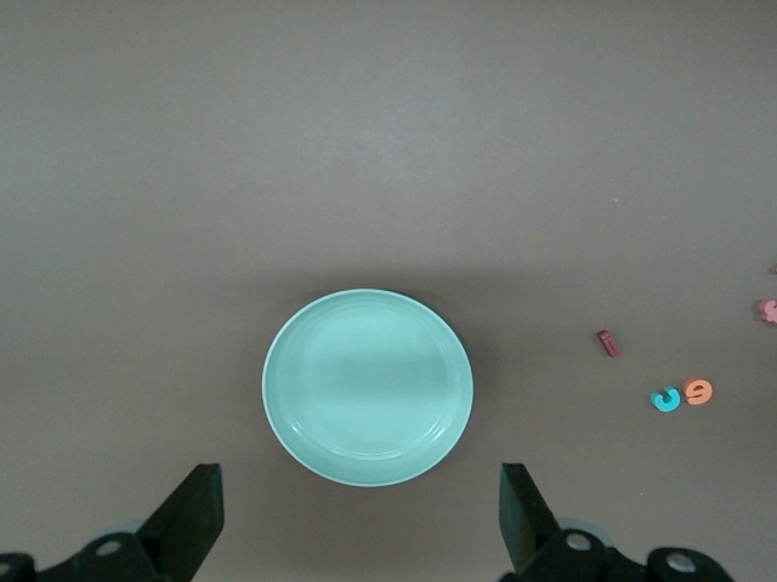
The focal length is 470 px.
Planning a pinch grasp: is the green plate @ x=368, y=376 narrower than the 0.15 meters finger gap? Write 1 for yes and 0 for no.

0

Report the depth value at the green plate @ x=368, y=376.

46.2 centimeters

